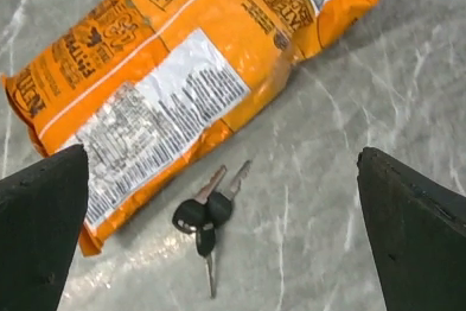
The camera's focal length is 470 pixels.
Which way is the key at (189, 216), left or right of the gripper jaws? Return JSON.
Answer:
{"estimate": "left"}
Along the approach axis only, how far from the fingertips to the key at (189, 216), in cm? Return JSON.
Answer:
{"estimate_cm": 6.2}
